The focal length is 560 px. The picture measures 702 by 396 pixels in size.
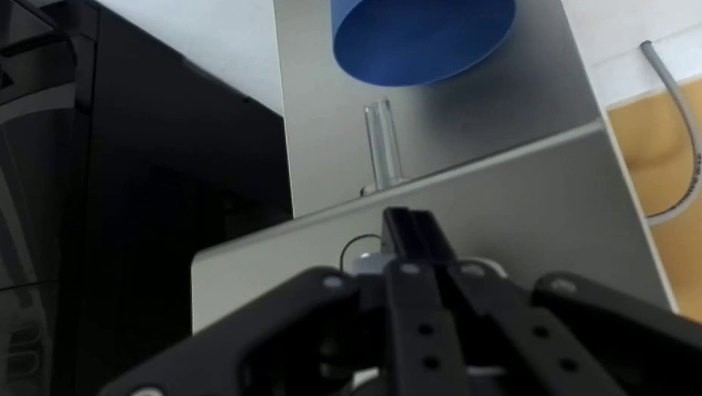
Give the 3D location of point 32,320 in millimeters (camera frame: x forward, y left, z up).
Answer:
(330, 195, -75)

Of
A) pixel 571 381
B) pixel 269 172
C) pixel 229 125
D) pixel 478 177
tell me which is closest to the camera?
pixel 571 381

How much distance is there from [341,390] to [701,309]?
0.530 metres

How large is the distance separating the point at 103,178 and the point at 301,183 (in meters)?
0.152

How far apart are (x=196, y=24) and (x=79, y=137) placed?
0.508 feet

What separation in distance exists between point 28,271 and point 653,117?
0.591 metres

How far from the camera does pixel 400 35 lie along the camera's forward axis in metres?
0.300

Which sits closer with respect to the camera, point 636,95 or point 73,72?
point 73,72

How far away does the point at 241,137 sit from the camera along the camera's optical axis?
1.860 ft

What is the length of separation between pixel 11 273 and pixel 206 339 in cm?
31.4

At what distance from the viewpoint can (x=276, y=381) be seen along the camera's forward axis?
0.340 ft

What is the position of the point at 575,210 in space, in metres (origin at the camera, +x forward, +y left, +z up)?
(0.177, -0.069, -0.004)

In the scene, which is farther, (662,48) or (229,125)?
(662,48)

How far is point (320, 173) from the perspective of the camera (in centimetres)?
34.5

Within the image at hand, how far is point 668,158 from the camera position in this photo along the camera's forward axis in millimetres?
581

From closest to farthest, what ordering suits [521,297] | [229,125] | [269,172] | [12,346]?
1. [521,297]
2. [12,346]
3. [229,125]
4. [269,172]

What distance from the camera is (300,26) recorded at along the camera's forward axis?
0.384m

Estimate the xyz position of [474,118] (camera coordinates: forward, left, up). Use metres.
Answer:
(0.300, -0.065, 0.042)

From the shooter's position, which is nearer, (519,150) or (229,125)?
(519,150)

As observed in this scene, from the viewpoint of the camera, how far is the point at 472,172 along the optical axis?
198 millimetres

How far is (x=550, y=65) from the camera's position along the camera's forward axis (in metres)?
0.286

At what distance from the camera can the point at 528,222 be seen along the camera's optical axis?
183 mm

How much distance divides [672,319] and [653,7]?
53.7 centimetres
